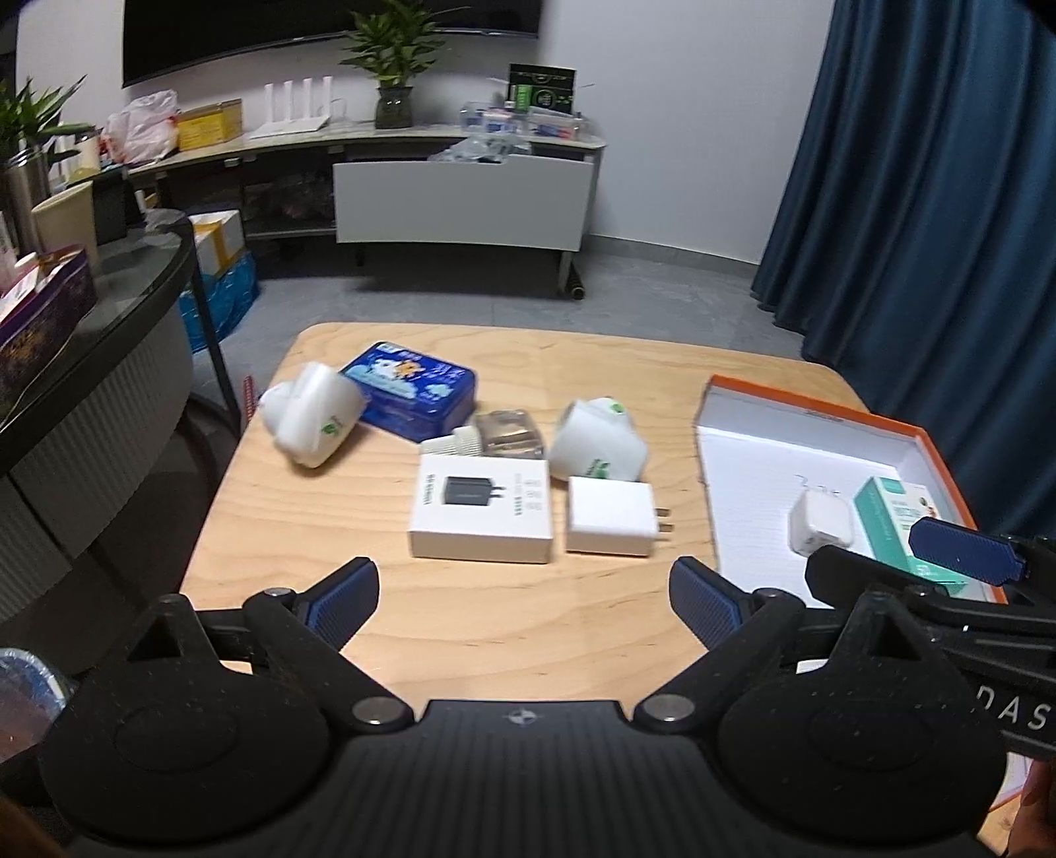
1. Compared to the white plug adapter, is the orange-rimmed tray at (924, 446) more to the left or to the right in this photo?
right
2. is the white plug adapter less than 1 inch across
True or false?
false
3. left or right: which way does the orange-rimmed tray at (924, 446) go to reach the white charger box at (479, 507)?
left
